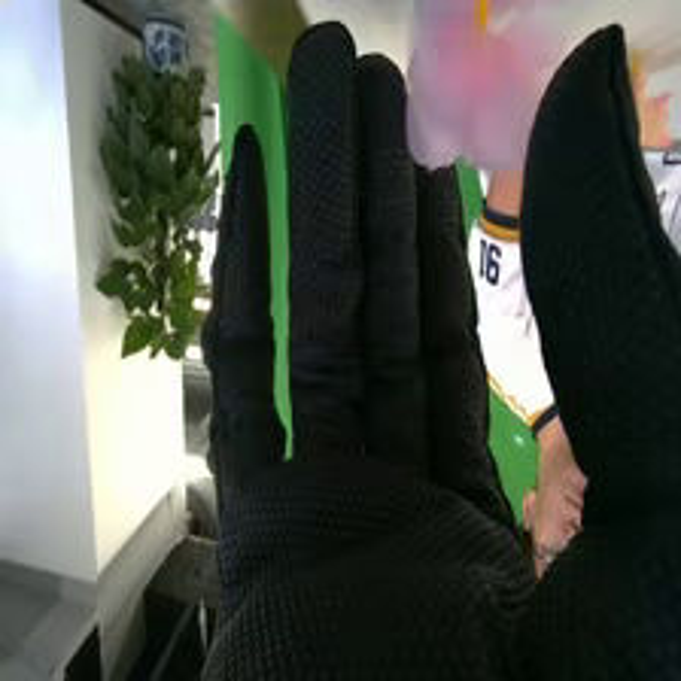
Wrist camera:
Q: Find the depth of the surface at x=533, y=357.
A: 0.733 m.
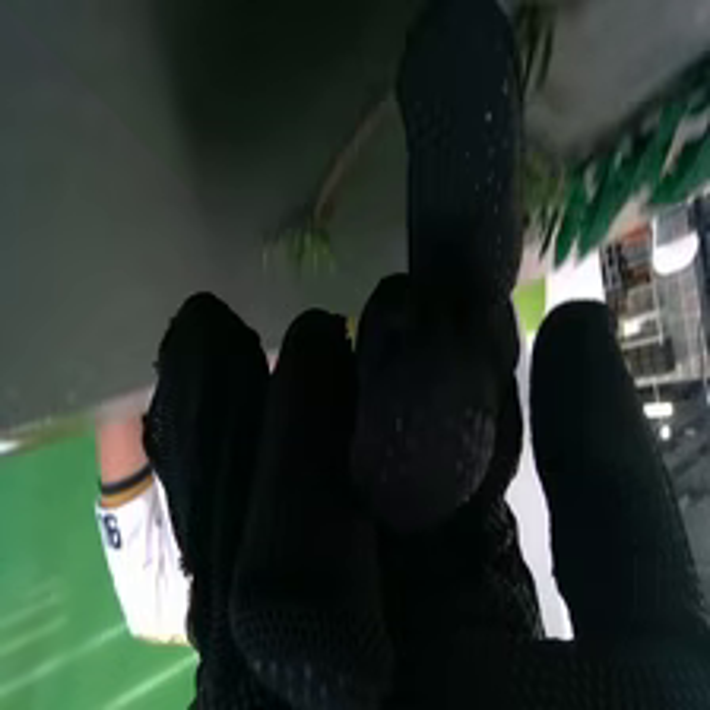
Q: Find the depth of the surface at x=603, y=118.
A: 0.137 m.
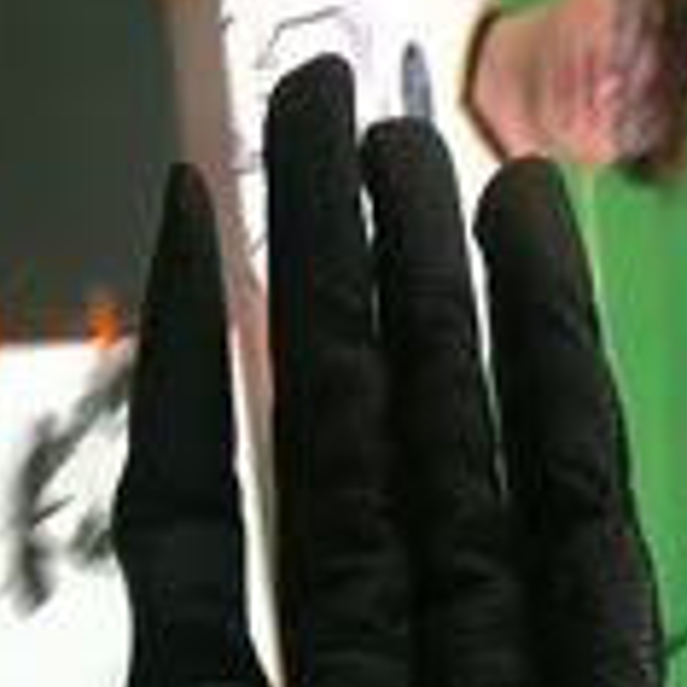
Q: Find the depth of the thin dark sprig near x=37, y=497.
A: 0.221 m.
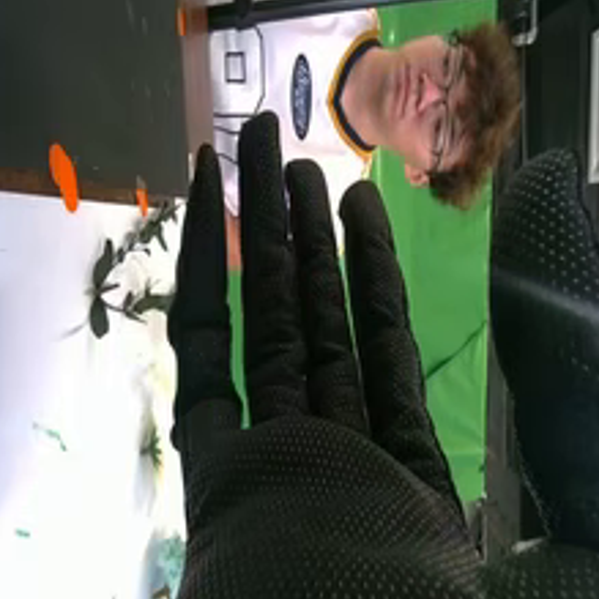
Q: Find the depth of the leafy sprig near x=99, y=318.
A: 0.190 m.
